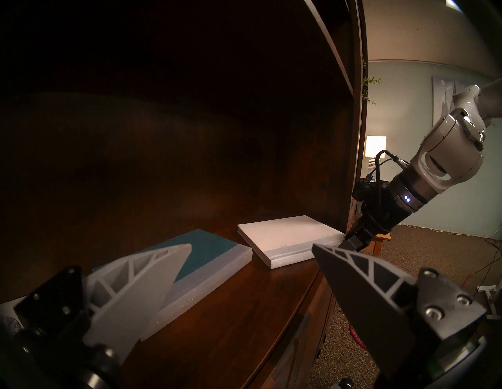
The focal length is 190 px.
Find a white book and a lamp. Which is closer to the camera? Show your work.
White book: pixel (283, 242), depth ≈ 43.3 cm
Lamp: pixel (375, 143), depth ≈ 239.8 cm
Depths: 43.3 < 239.8
Answer: white book
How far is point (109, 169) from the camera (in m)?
0.28
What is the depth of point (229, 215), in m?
0.57
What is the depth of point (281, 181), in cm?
67.1
